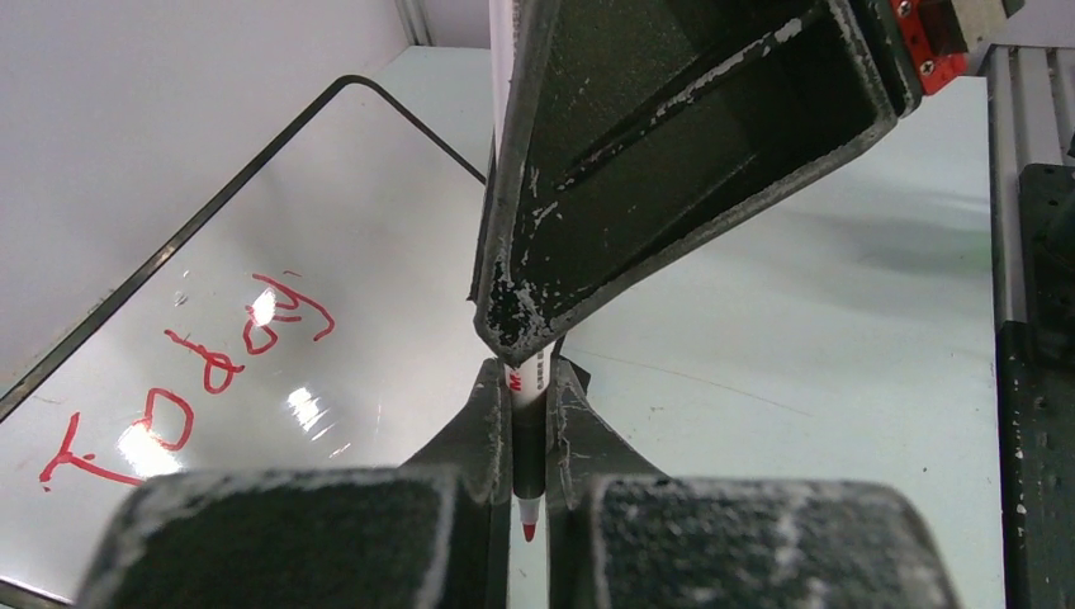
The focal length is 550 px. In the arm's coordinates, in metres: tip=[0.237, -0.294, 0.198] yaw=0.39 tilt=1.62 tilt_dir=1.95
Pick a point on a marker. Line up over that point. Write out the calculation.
Marker: pixel (527, 377)
Spot straight below the gripper: (602, 583)
Offset right in the image ≈ 0.004 m
Offset up in the image ≈ -0.020 m, ignoring height (the point only appears above the landing spot because of the viewpoint)
Image right, in the arm's axes = (cos(yaw), sin(yaw)) = (cos(0.39), sin(0.39)) = (0.925, 0.380)
Image up, in the arm's axes = (-sin(yaw), cos(yaw)) = (-0.380, 0.925)
Move = offset right × image right + offset up × image up = 0.004 × (0.925, 0.380) + (-0.020) × (-0.380, 0.925) = (0.011, -0.017) m
Goal = tip + move = (0.237, -0.294) + (0.011, -0.017) = (0.248, -0.311) m
Length of the move = √(0.011² + (-0.017)²) = 0.02025 m
Lined up already (within 0.02 m)? 0.02025 ≥ 0.02, so no
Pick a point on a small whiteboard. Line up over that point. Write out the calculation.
Small whiteboard: pixel (289, 354)
Spot straight below the gripper: (602, 583)
Offset right in the image ≈ -0.130 m
Offset up in the image ≈ 0.072 m
Image right, in the arm's axes = (cos(yaw), sin(yaw)) = (cos(0.39), sin(0.39)) = (0.925, 0.380)
Image up, in the arm's axes = (-sin(yaw), cos(yaw)) = (-0.380, 0.925)
Move = offset right × image right + offset up × image up = -0.130 × (0.925, 0.380) + 0.072 × (-0.380, 0.925) = (-0.148, 0.017) m
Goal = tip + move = (0.237, -0.294) + (-0.148, 0.017) = (0.089, -0.277) m
Length of the move = √((-0.148)² + 0.017²) = 0.149 m
Lined up already (within 0.02 m)? 0.149 ≥ 0.02, so no
